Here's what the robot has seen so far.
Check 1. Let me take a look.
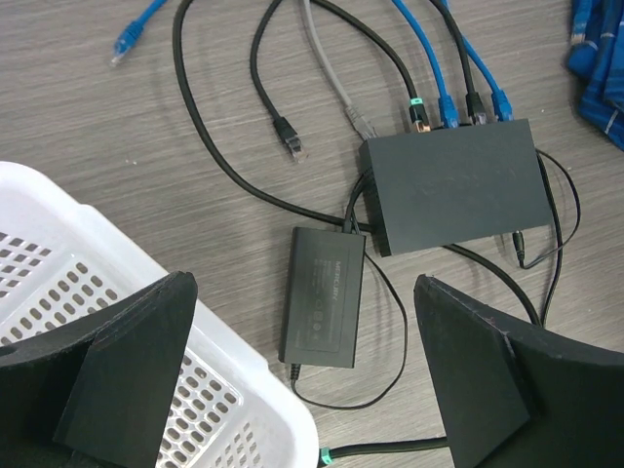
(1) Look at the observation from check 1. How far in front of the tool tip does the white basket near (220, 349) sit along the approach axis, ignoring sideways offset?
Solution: Roughly 0.7 cm
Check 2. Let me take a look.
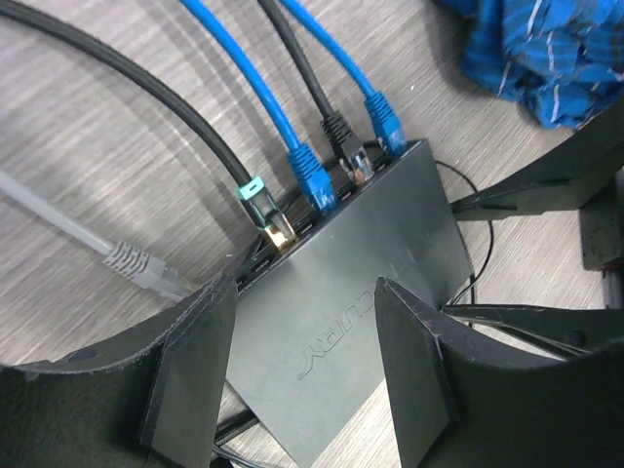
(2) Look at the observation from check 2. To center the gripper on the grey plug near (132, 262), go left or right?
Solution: Left
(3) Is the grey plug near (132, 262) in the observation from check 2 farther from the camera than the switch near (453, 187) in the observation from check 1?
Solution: No
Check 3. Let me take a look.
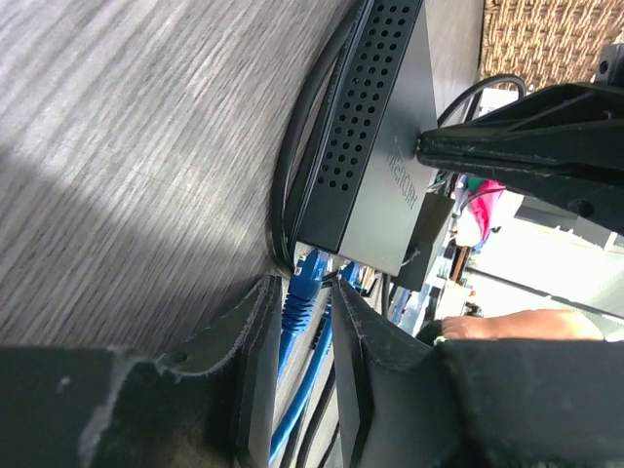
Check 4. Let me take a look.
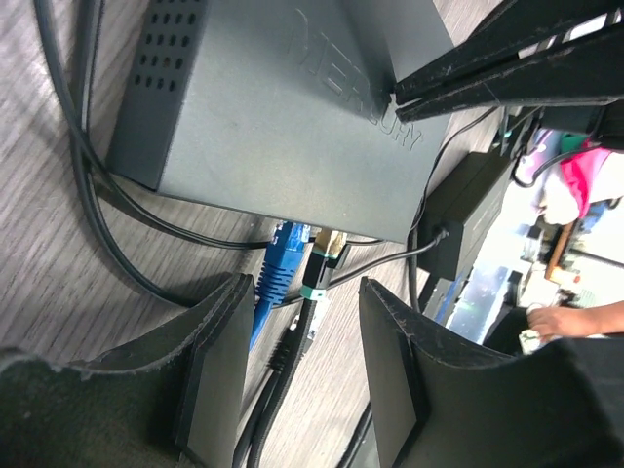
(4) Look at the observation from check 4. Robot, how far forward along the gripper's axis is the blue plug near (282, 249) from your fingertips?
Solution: Roughly 0.6 cm
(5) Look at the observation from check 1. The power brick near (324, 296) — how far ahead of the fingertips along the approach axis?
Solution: Roughly 7.3 cm
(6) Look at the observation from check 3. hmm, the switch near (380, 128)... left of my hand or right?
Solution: Right
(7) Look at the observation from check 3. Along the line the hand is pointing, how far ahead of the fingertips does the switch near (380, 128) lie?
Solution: Roughly 3.9 cm
